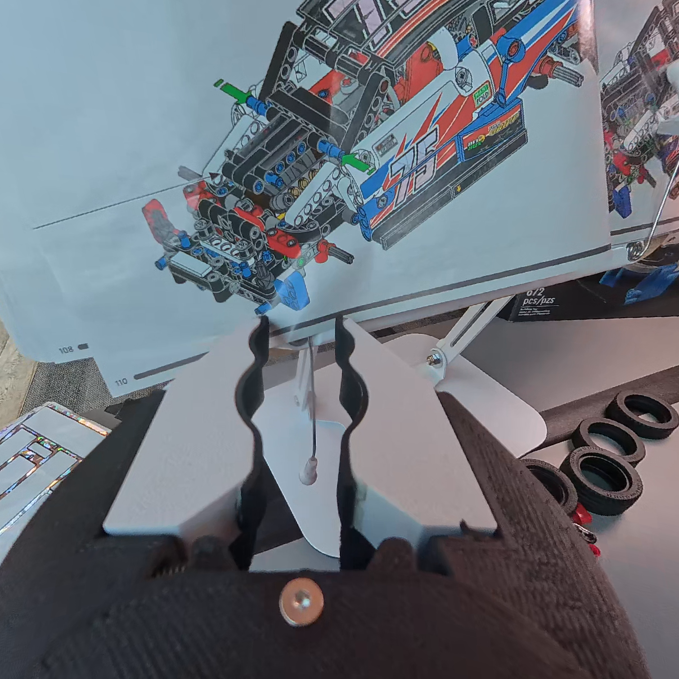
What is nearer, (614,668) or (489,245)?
(614,668)

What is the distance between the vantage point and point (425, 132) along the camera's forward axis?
142 millimetres

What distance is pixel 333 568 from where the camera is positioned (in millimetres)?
229

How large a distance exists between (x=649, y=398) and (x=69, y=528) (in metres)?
0.411

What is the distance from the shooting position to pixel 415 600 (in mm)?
50

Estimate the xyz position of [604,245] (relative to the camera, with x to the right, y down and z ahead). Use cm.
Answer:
(10.2, -3.6, 15.5)

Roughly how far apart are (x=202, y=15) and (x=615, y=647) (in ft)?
0.610

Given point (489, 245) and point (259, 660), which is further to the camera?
point (489, 245)

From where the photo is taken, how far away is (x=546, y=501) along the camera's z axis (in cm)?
7.1

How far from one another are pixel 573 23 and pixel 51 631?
0.699 ft

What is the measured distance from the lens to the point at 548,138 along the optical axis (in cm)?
14.5

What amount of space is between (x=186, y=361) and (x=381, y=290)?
3.37 inches

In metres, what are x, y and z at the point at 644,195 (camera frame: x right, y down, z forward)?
(0.156, -0.073, 0.207)

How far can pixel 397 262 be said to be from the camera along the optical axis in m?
0.151

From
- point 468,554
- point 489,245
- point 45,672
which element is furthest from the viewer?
point 489,245

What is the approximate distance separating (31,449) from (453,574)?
0.333m

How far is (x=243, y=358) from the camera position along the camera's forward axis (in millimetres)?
104

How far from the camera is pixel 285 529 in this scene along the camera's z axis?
24.6 centimetres

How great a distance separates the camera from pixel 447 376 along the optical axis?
366mm

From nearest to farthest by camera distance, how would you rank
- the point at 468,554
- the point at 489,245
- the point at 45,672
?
the point at 45,672
the point at 468,554
the point at 489,245

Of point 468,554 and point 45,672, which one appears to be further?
point 468,554

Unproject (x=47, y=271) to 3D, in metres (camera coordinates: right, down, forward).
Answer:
(-0.112, -0.026, 0.129)
